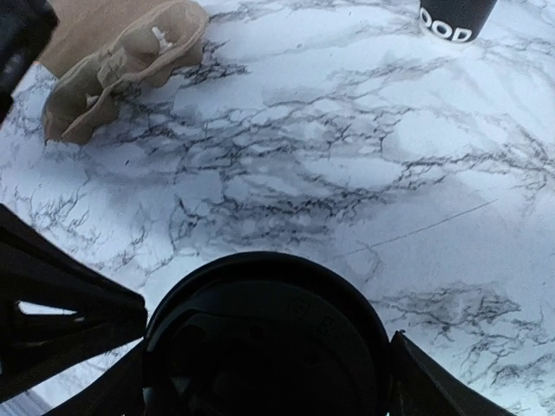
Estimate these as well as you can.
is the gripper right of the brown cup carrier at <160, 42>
yes
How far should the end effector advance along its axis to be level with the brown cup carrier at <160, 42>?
28 centimetres
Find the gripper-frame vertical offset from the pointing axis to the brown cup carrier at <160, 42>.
up: 13 centimetres
